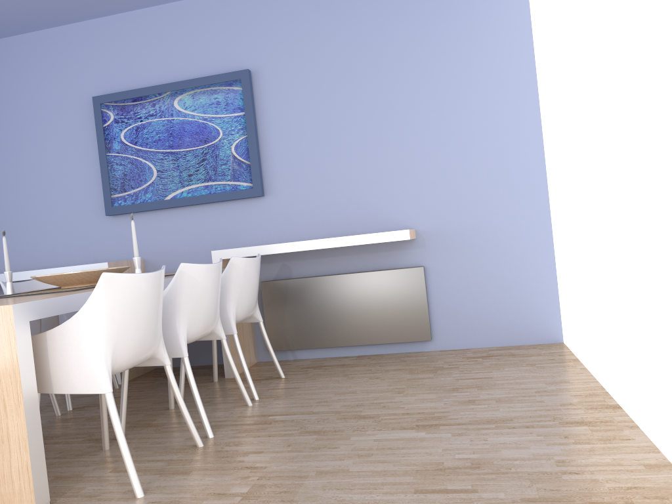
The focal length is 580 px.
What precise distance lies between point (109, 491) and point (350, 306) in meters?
2.18

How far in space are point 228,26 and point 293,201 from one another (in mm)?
1353

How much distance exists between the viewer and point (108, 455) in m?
2.51

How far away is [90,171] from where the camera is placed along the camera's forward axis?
4489mm

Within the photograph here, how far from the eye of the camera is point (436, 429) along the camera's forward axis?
2.40 m

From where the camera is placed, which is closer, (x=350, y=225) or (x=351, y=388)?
(x=351, y=388)

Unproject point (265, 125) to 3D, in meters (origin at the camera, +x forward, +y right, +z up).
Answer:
(4.18, -0.51, 0.91)

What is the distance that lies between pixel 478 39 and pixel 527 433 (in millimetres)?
2653

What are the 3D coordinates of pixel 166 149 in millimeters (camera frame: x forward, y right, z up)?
(4272, -1245, 749)

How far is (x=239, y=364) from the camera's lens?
3934mm

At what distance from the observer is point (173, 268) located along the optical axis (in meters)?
4.37

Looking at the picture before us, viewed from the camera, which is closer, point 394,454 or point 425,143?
point 394,454

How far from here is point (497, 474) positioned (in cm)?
190

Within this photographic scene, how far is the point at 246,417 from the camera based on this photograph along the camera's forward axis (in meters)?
2.87

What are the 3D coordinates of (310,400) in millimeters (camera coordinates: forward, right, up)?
(3045, -132, -778)

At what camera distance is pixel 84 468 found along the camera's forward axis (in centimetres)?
238

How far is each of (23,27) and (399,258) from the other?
11.0ft

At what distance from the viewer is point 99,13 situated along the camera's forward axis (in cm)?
434

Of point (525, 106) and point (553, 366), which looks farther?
point (525, 106)

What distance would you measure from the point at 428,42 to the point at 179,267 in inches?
93.0

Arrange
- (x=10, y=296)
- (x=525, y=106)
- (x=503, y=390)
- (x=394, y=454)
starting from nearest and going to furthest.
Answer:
(x=394, y=454), (x=10, y=296), (x=503, y=390), (x=525, y=106)

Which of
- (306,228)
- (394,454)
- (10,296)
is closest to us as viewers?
(394,454)

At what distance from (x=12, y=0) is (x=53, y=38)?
1.72ft
